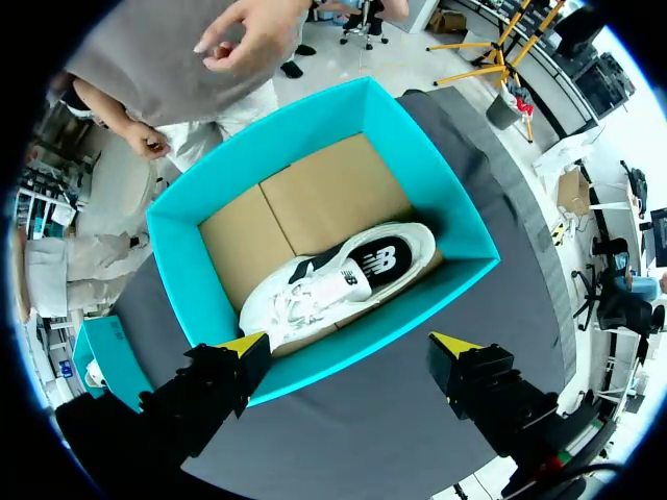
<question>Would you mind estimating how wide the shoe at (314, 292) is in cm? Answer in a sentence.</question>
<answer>Side to side, the width of the shoe at (314, 292) is about 9 centimeters.</answer>
